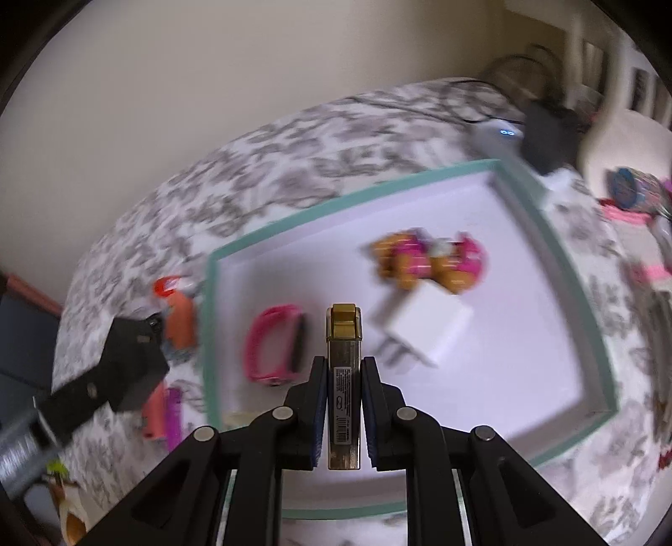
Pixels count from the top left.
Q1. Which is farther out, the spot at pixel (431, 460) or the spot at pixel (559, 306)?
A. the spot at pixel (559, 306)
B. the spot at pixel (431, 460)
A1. A

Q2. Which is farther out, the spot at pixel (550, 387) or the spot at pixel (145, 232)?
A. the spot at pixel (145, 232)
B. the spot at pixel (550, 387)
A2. A

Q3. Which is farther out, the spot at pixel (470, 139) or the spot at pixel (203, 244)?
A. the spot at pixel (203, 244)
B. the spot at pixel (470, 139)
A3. A

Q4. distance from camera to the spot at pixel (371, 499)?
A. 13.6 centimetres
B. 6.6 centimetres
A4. A

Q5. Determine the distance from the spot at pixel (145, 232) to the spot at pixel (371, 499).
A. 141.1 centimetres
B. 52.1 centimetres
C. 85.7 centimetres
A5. B

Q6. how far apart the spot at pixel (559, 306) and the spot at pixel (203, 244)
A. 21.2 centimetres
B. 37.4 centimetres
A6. B

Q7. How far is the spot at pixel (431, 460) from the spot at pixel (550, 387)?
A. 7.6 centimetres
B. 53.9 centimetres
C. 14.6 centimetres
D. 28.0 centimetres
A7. C

